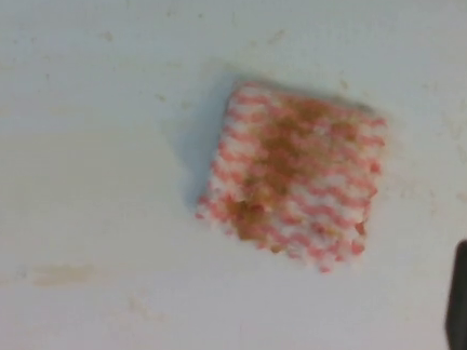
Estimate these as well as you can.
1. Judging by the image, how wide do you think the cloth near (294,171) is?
I'd estimate 11.0 centimeters.
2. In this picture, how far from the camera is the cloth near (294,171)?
Around 43.7 centimeters.
